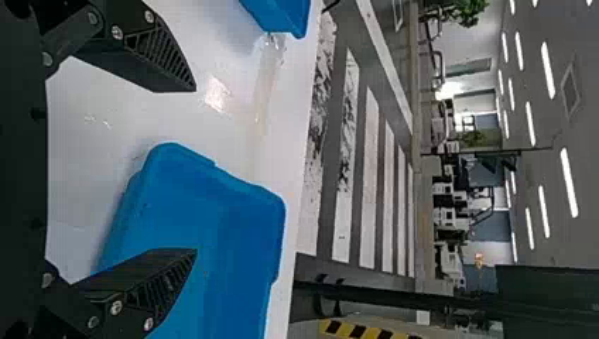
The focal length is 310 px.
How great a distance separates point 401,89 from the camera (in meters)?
6.021

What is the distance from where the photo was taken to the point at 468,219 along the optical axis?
9279 mm

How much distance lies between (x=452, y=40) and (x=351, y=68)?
615.7 cm

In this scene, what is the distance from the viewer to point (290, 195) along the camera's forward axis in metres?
0.636

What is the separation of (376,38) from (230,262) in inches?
184.60

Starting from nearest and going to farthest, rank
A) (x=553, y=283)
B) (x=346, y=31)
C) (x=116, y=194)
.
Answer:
(x=116, y=194) → (x=553, y=283) → (x=346, y=31)

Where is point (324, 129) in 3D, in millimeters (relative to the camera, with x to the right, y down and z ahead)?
(173, -338, 2674)

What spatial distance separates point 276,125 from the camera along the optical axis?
0.609 m

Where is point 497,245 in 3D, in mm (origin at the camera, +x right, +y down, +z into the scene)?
(6006, 2390, 9442)

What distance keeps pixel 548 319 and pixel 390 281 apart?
10.813 feet

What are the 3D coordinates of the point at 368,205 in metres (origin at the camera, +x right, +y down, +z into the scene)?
(0.752, 0.442, 3.627)

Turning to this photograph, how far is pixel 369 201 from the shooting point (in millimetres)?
3675

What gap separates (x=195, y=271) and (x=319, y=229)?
6.914 ft

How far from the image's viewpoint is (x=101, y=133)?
1.040 feet

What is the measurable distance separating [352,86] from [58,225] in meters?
3.369

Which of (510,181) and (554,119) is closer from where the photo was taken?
(554,119)

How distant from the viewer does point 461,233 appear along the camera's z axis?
9253 millimetres

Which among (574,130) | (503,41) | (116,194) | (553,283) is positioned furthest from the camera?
(503,41)

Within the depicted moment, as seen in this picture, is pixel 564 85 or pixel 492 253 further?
pixel 492 253

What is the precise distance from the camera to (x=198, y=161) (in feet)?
1.107

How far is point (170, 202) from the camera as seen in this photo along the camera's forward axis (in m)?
0.381

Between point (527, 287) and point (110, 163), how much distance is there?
1607mm

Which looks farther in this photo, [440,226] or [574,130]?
[440,226]
